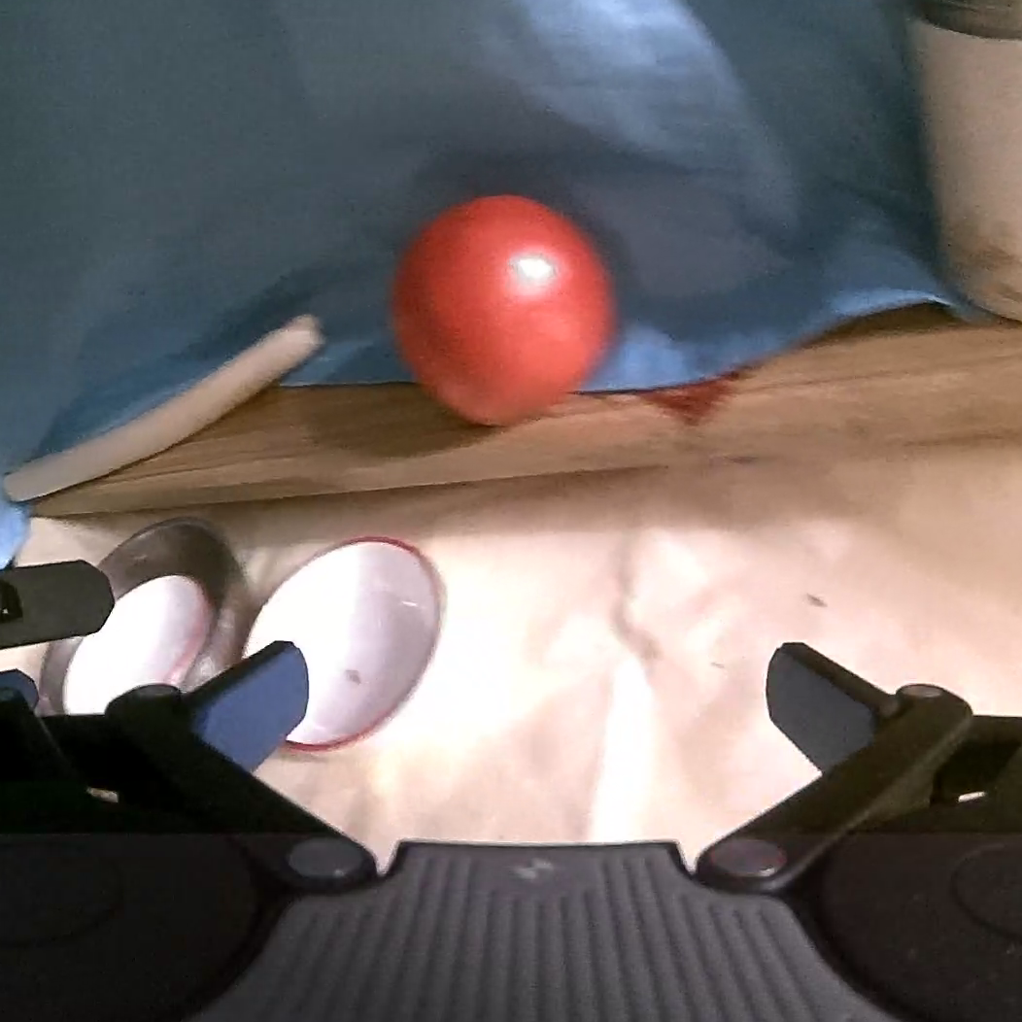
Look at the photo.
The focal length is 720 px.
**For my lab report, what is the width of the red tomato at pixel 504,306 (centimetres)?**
6.8 cm

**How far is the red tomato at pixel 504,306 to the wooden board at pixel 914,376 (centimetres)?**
12.1 cm

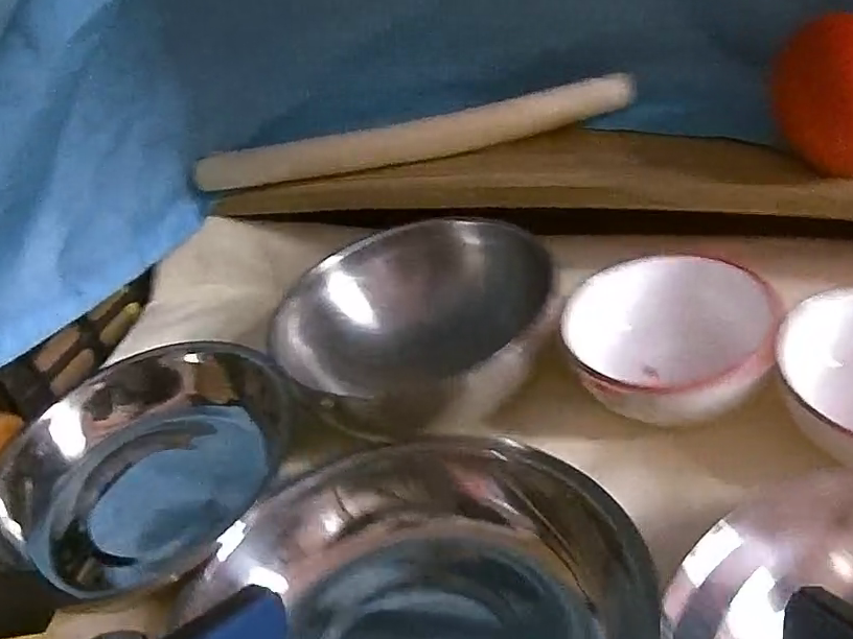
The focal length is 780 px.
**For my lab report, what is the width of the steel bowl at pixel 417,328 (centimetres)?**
11.4 cm

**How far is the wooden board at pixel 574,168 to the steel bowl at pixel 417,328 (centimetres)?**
10.3 cm

